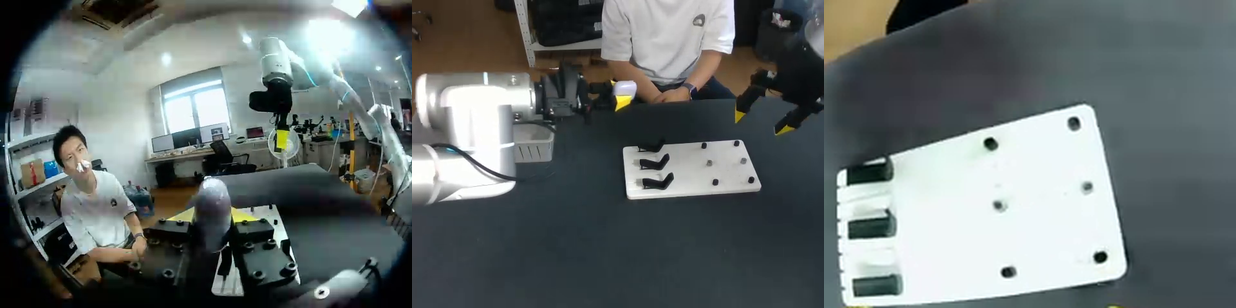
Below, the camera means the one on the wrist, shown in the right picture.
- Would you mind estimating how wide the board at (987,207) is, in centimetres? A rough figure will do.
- 16 cm
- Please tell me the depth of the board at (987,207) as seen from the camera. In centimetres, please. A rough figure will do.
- 32 cm
